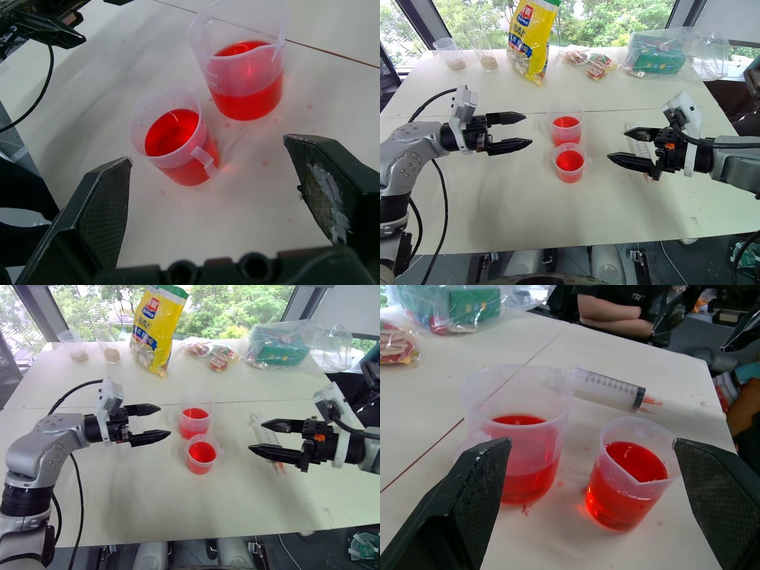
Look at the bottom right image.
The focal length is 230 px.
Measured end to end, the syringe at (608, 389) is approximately 15.8 cm.
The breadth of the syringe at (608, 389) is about 4.5 cm.
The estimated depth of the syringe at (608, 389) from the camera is 38.5 cm.
